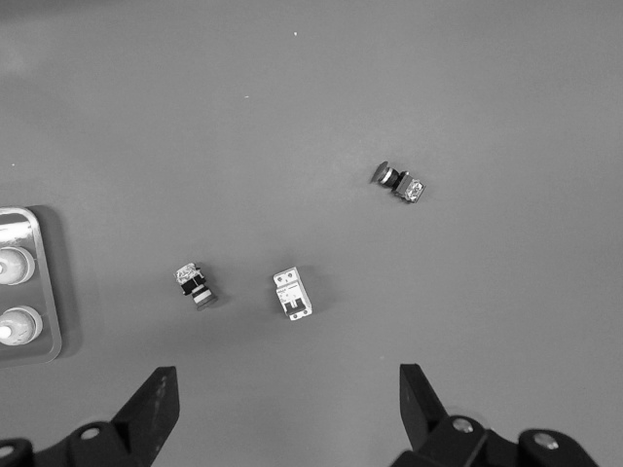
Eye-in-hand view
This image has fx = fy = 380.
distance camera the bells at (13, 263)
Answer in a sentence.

I'd say 60.1 cm.

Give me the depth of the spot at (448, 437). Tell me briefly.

9.9 cm or so.

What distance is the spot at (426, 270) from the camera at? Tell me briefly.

Approximately 63.5 cm.

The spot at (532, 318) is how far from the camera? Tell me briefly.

64.1 cm.

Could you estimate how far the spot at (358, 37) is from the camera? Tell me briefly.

Depth: 60.3 cm.

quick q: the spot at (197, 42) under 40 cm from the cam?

No

